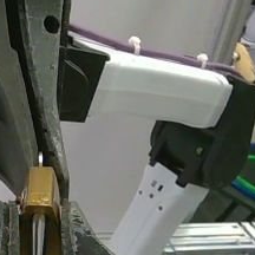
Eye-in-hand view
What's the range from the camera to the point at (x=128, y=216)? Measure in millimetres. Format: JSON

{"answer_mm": 558}

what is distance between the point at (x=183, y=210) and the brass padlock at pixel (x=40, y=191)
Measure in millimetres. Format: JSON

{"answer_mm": 419}

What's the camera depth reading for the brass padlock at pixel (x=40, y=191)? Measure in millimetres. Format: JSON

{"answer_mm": 132}

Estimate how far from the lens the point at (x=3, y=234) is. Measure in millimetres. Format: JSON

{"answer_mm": 104}

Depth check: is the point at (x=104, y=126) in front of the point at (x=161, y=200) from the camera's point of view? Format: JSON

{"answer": false}

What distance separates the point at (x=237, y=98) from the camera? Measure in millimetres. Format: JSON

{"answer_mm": 489}

